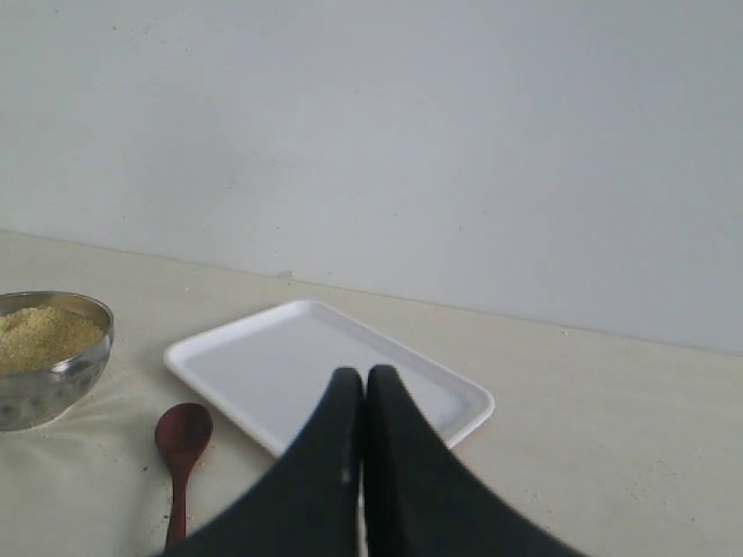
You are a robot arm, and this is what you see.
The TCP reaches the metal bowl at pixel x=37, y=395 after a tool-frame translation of 22cm left, 16cm down and 24cm forward.
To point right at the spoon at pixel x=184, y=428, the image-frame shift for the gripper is down.
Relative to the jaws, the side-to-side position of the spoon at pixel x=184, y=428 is 14cm left.
